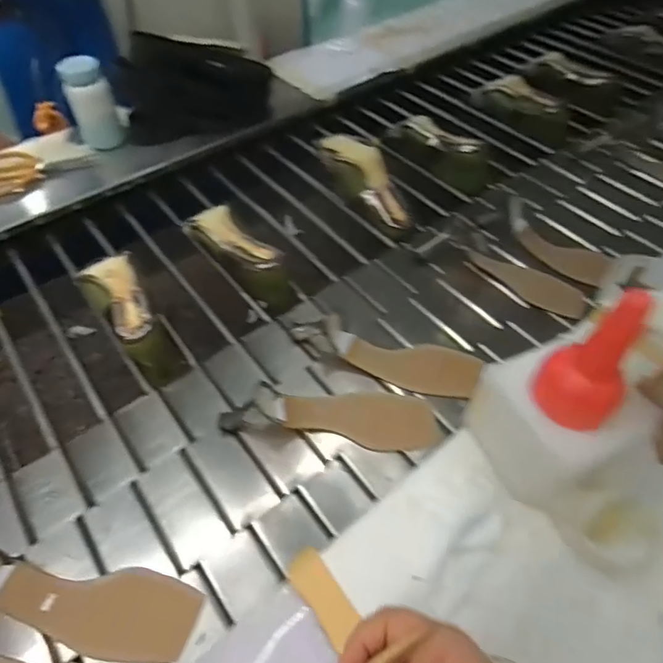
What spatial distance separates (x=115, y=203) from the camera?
853mm

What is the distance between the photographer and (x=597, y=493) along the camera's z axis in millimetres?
442

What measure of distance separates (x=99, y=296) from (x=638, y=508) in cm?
67.3

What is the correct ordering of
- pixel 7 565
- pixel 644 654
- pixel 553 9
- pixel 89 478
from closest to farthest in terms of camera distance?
pixel 644 654
pixel 7 565
pixel 89 478
pixel 553 9

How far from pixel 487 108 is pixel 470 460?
2.517ft

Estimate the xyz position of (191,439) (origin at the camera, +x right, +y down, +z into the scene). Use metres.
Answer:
(-0.172, 0.132, 0.591)

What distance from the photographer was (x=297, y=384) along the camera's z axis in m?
0.634

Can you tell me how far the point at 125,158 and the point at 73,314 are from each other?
322mm

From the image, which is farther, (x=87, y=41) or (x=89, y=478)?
(x=87, y=41)

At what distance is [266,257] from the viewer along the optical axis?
700 mm

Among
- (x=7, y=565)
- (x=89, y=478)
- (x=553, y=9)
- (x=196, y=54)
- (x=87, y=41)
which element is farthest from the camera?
(x=553, y=9)

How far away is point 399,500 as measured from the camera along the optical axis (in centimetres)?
48.0

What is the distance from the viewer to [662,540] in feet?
1.441

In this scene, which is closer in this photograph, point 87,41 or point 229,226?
point 229,226

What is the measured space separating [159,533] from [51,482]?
0.148 meters

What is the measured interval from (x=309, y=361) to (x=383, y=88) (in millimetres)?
738

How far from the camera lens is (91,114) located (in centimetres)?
85.7

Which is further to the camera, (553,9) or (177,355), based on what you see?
(553,9)

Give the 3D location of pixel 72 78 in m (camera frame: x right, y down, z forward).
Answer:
(-0.431, -0.421, 0.802)

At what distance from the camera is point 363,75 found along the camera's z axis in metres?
1.042

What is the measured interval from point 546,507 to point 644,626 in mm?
115

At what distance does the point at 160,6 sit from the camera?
1.011 m

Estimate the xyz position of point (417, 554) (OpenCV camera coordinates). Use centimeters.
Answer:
(8.1, 20.8, 45.1)
